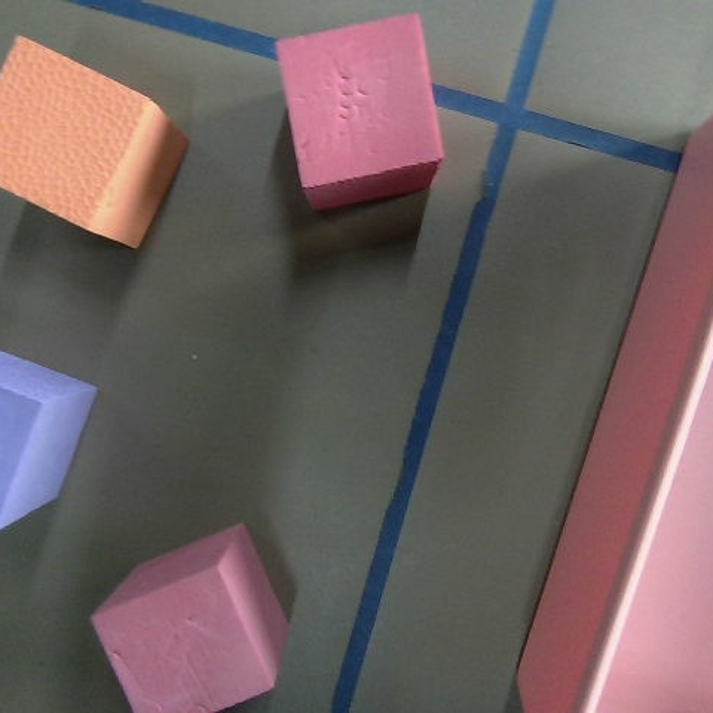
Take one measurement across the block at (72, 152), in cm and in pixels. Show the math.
True span ~ 5.9 cm
Endpoints: (45, 209), (108, 79)
Apparent span = sqrt((108 - 45)**2 + (209 - 79)**2) = 144 px
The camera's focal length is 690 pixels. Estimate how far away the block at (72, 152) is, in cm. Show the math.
Depth = focal length * true span / apparent span = 690 * 5.9 / 144 = 28.3 cm
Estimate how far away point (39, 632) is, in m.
0.350
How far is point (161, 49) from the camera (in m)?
0.337
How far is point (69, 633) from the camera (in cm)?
35.0
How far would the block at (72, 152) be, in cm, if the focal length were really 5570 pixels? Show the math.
Depth = focal length * true span / apparent span = 5570 * 5.9 / 144 = 228.2 cm
